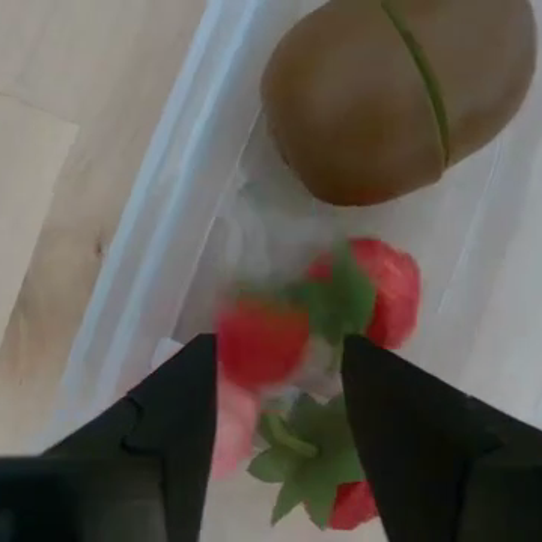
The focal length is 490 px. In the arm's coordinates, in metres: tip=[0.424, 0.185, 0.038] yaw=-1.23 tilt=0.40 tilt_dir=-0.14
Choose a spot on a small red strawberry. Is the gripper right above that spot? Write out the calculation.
Small red strawberry: at (262, 342)
Going straight down, the gripper lands at: (274, 354)
Offset right in the picture ≈ -0.003 m
Offset up in the picture ≈ 0.003 m
Picture right, in the arm's axes = (cos(yaw), sin(yaw)) = (cos(-1.23), sin(-1.23)) = (0.334, -0.942)
Picture up, in the arm's axes = (-sin(yaw), cos(yaw)) = (0.942, 0.334)
Move = offset right × picture right + offset up × picture up = -0.003 × (0.334, -0.942) + 0.003 × (0.942, 0.334) = (0.002, 0.004) m
Target = tip + move = (0.424, 0.185) + (0.002, 0.004) = (0.426, 0.189) m
Distance to move = √(0.002² + 0.004²) = 0.004 m
Lined up (within 0.02 m)? 0.004 < 0.02, so yes
